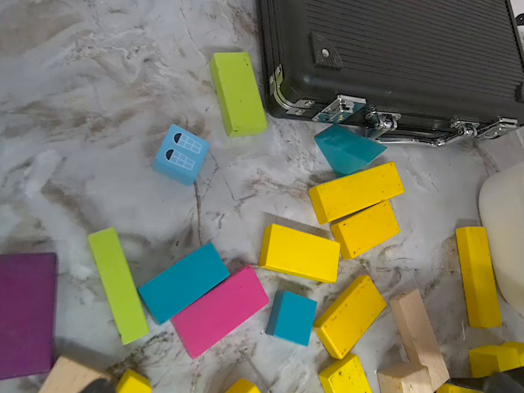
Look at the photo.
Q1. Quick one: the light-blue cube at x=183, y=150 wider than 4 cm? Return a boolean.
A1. false

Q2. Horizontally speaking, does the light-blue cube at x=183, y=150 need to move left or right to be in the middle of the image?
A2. right

